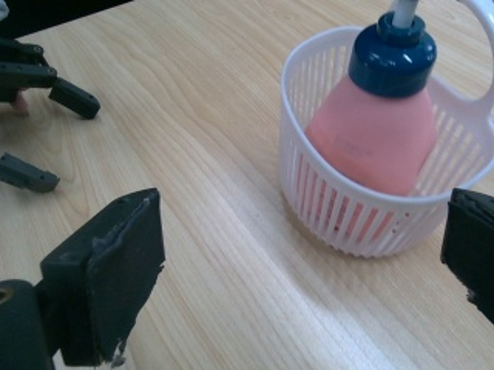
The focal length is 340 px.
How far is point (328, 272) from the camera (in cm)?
22.6
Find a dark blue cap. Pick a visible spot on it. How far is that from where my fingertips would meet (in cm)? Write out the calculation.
Where the fingertips would meet: pixel (299, 204), depth ≈ 11.2 cm
Dark blue cap: pixel (392, 59), depth ≈ 14.6 cm
Ahead = object depth − fingertip depth = 14.6 − 11.2 = 3.4 cm
Right of the fingertips ≈ 4.4 cm
Down from the fingertips ≈ -6.1 cm
Straight-line distance = √(ahead² + right² + down²) = √(3.4² + 4.4² + (-6.1)²) = 8.3 cm
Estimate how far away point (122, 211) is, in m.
0.078
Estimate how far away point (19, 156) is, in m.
0.294
